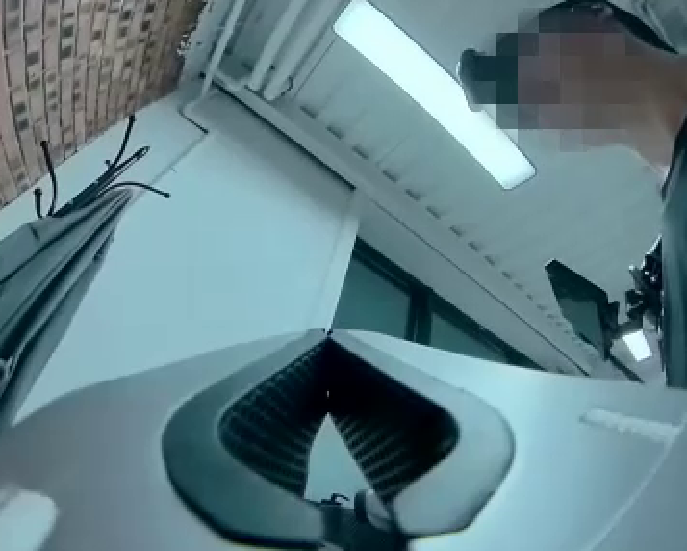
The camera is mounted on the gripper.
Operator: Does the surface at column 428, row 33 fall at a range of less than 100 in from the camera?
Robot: yes
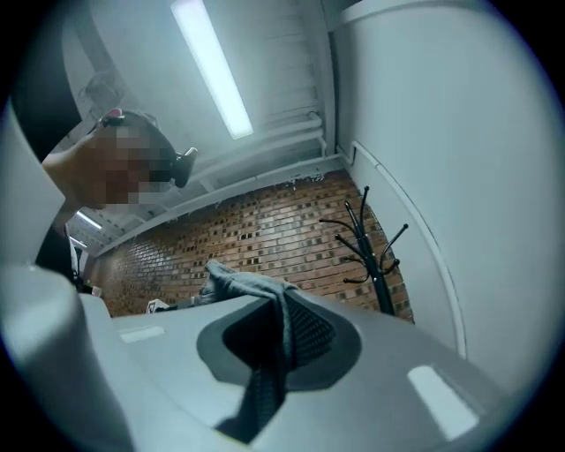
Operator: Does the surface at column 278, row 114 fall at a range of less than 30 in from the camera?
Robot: no
